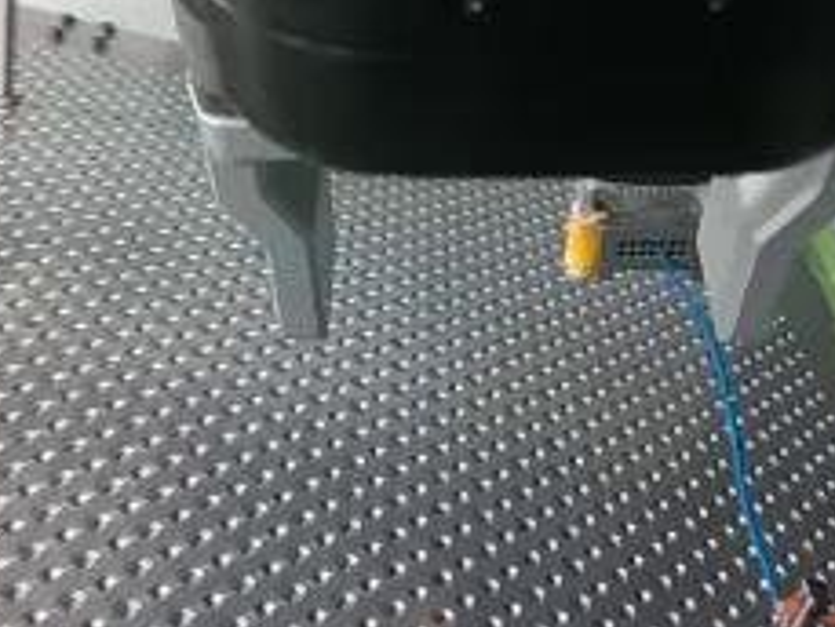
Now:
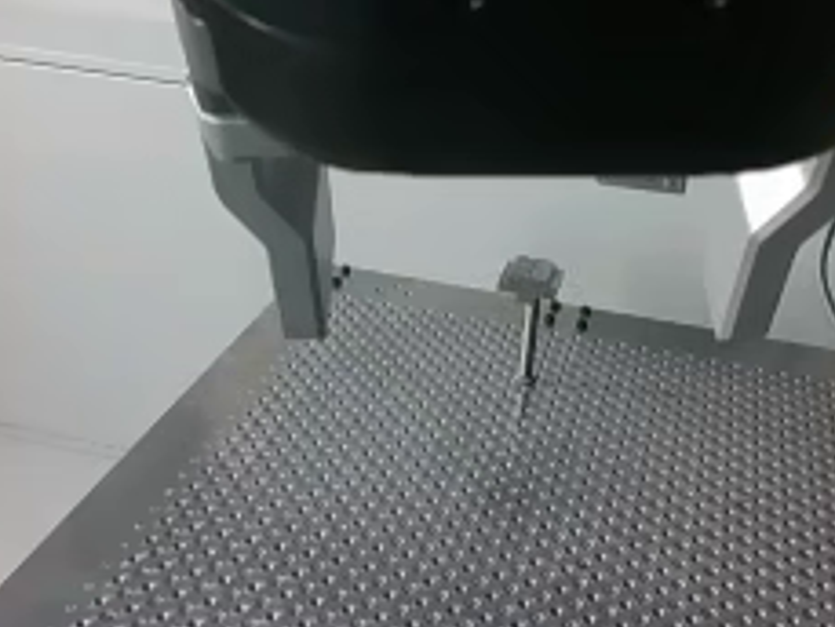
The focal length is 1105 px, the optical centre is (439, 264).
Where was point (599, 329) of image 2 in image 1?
[121, 52]
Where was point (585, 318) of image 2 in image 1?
[105, 38]
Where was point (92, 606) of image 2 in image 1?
out of view
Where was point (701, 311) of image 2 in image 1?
hidden
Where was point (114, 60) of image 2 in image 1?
out of view
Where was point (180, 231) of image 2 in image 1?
out of view
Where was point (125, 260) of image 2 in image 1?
out of view
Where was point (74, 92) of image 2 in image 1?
out of view
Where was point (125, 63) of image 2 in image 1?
out of view
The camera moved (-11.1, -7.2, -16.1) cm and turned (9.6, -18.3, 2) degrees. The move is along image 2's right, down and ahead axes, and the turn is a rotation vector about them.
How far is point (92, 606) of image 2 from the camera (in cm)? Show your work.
Same point in image 1: out of view, so can't triangulate
Depth by eye: about 65.0 cm
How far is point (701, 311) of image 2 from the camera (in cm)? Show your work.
Same point in image 1: hidden, so can't triangulate
Depth by eye: about 152.4 cm
